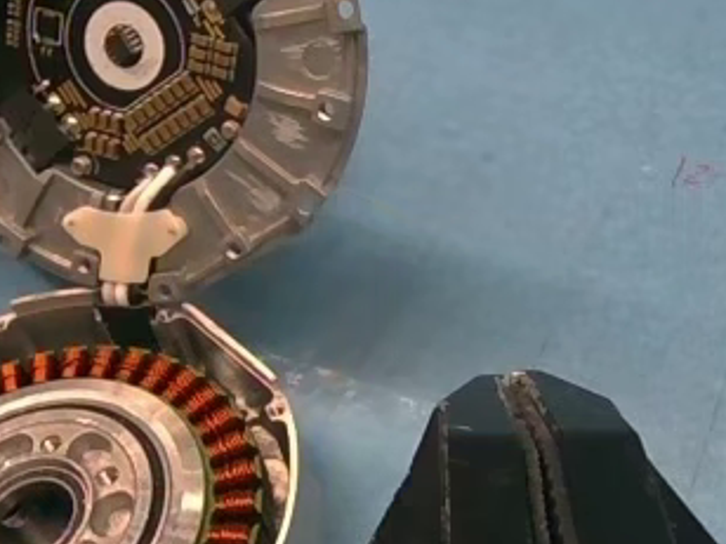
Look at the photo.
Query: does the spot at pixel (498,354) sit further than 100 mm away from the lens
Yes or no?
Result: yes
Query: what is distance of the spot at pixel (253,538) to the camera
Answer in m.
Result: The camera is 0.151 m from the spot at pixel (253,538).
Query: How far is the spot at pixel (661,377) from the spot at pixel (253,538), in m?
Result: My estimate is 0.091 m.
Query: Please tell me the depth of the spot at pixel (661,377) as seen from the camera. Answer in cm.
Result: It's about 19.0 cm away.
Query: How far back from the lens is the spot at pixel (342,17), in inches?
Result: About 6.3 in from the camera.
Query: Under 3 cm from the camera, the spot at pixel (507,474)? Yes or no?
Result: no
